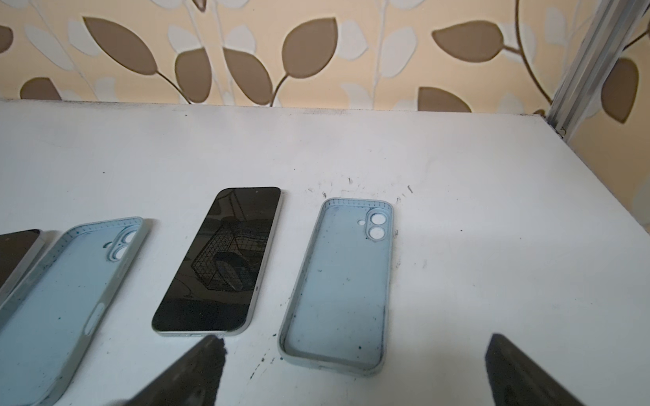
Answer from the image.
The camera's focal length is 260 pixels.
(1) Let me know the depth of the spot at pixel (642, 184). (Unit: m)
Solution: approximately 0.288 m
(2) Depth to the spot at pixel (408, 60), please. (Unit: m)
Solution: approximately 0.422 m
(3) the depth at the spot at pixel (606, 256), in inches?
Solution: approximately 8.3 in
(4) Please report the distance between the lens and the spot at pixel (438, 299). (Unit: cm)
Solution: approximately 20.1 cm
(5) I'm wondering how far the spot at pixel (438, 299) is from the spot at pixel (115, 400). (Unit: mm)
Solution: approximately 224 mm
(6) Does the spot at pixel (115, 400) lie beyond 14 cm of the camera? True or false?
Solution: true
